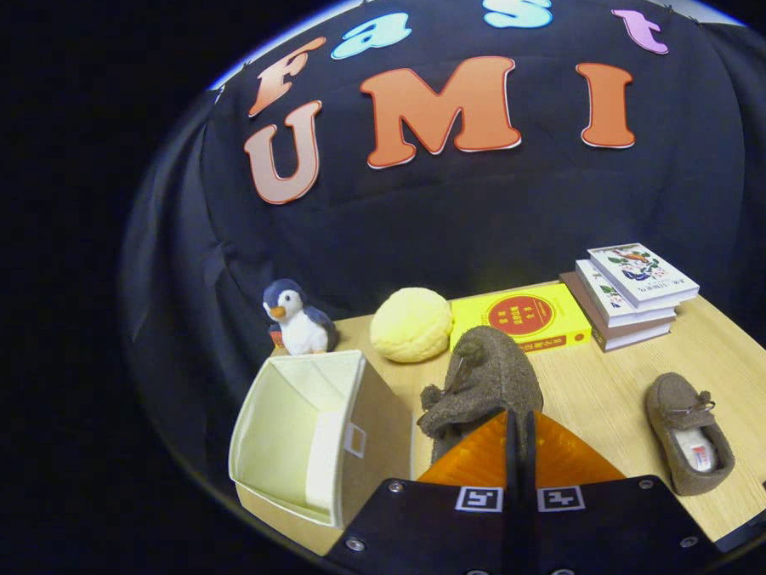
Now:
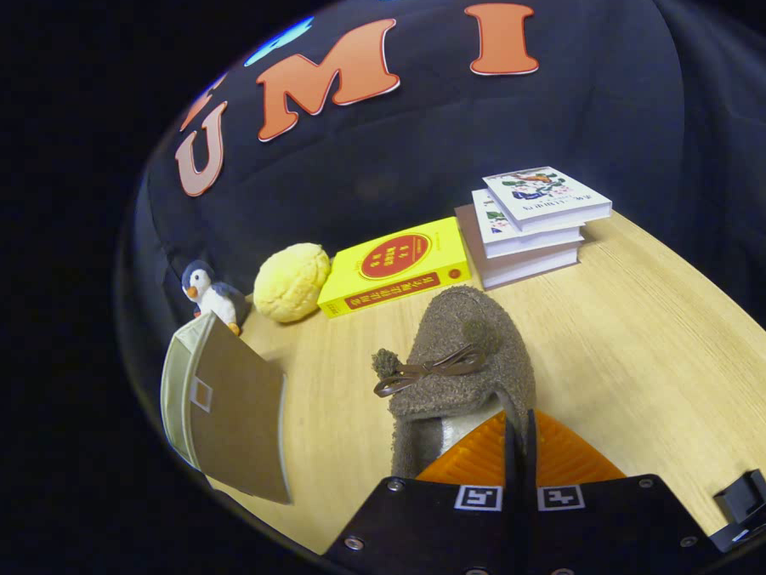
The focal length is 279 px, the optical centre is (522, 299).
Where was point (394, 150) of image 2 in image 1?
[509, 210]
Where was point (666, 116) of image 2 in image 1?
[728, 193]
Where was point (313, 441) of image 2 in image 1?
hidden
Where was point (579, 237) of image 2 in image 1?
[673, 313]
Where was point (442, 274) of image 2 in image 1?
[570, 337]
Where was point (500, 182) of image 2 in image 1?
[606, 257]
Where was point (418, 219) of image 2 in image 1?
[527, 278]
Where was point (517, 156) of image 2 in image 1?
[610, 229]
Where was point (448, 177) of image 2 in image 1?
[553, 242]
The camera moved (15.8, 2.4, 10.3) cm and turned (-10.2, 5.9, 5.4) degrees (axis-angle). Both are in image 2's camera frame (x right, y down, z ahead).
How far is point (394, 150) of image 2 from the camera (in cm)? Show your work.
Same point in image 1: (509, 210)
Lens distortion: too large to triangulate
Estimated depth ≈ 47.9 cm
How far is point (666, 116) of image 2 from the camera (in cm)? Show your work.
Same point in image 1: (728, 193)
Lens distortion: too large to triangulate
Estimated depth ≈ 55.0 cm
